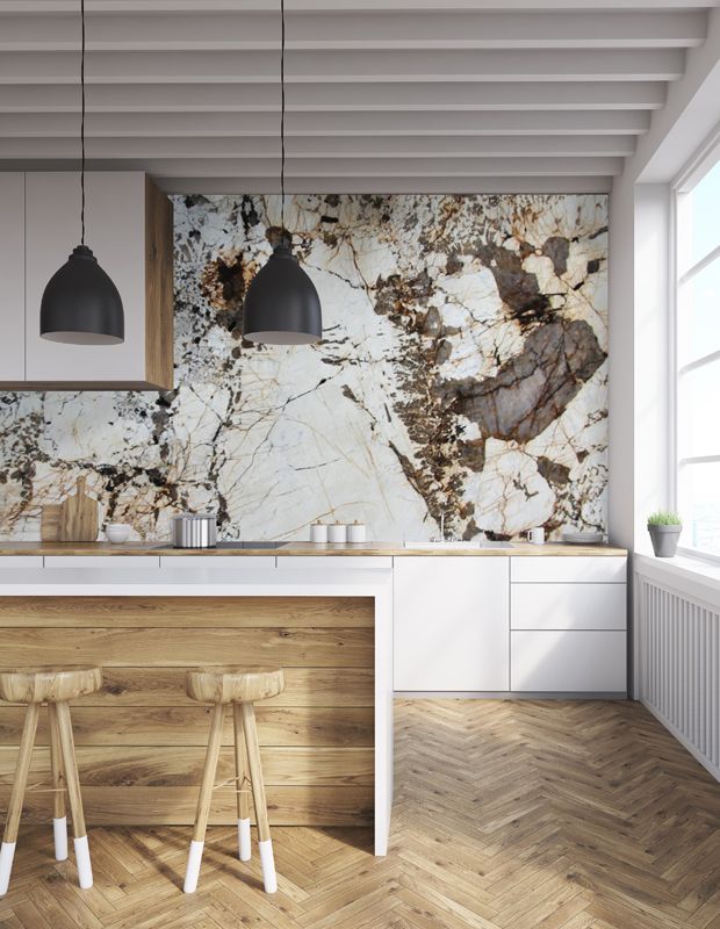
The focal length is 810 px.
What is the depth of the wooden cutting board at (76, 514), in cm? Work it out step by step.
Opposite edges: (80, 477), (80, 543)
Physical span ~ 40.1 cm
Apparent span = 543 - 477 = 66 px
Distance = focal length * physical span / apparent span = 810 * 40.1 / 66 = 492.1 cm
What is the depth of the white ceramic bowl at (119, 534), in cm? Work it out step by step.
Opposite edges: (104, 533), (131, 533)
Physical span ~ 15.8 cm
Apparent span = 131 - 104 = 27 px
Distance = focal length * physical span / apparent span = 810 * 15.8 / 27 = 474.0 cm
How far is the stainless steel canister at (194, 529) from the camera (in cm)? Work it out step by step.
Opposite edges: (172, 531), (217, 531)
Physical span ~ 25.5 cm
Apparent span = 217 - 172 = 45 px
Distance = focal length * physical span / apparent span = 810 * 25.5 / 45 = 459.0 cm
